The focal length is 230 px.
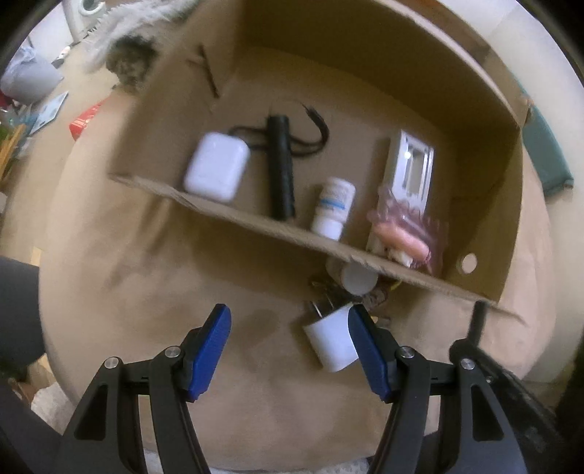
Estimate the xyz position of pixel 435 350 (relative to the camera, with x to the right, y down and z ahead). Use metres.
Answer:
(0.161, 0.113, 0.192)

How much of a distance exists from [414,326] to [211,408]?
7.77 inches

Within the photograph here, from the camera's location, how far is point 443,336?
0.648 feet

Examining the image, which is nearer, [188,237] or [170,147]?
[170,147]

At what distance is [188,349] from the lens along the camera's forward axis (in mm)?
75

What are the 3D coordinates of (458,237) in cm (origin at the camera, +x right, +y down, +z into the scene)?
(17.9, -1.1, 18.9)

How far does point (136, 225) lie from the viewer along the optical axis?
0.148 meters

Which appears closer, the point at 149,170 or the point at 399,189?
the point at 149,170

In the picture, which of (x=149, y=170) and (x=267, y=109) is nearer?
(x=149, y=170)

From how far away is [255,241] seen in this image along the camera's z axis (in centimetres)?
16.9

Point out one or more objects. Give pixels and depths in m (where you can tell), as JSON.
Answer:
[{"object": "white plug adapter", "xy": [330, 339], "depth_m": 0.148}, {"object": "washing machine", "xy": [88, 5]}, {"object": "red packet", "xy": [88, 118]}, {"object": "white cap", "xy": [359, 278], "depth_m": 0.142}, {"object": "strap", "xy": [323, 131], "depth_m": 0.180}, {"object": "pink clip", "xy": [401, 235], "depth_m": 0.154}]

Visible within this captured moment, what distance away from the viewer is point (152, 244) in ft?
0.488

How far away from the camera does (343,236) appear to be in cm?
18.7

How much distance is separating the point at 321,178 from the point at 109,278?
0.194 meters

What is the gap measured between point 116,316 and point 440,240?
0.943ft

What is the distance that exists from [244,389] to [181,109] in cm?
20.4

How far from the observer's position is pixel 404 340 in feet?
0.606

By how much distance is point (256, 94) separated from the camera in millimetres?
168
